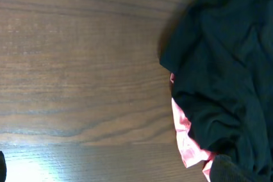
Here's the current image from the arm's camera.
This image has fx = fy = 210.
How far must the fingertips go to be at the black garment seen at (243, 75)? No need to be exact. 29 cm, roughly.
